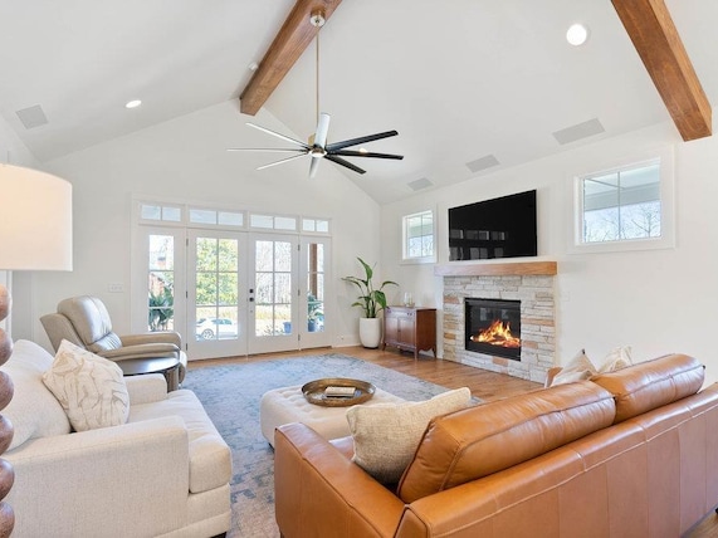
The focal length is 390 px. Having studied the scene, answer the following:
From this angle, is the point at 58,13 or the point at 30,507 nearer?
the point at 30,507

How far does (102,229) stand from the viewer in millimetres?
5014

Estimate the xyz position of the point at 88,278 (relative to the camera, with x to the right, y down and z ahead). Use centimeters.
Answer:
(-345, 12, 490)

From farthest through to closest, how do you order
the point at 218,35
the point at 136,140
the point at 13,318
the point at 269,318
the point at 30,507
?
the point at 269,318 → the point at 136,140 → the point at 13,318 → the point at 218,35 → the point at 30,507

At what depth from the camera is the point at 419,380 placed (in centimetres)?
469

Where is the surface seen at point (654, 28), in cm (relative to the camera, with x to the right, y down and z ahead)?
(203, -166, 280)

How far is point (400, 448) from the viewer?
1.27 m

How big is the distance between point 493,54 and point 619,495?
3.76 meters

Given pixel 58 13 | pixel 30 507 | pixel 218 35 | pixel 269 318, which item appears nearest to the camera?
pixel 30 507

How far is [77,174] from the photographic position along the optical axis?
4.86 metres

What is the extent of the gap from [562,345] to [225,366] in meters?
4.19

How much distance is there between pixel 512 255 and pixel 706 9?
9.13ft

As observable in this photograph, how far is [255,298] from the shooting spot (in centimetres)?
609

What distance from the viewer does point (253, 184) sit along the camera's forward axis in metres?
6.12

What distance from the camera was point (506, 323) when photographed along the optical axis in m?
5.18

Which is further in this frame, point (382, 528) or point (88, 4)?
point (88, 4)

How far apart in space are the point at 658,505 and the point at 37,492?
2251 millimetres

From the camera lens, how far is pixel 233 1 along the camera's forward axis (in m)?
3.24

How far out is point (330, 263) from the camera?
6.82m

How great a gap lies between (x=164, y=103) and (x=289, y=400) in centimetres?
400

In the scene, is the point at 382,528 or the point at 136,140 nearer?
the point at 382,528

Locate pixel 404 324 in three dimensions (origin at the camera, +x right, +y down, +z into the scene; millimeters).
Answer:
(692, 867, 6136)

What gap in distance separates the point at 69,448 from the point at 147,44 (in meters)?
3.14
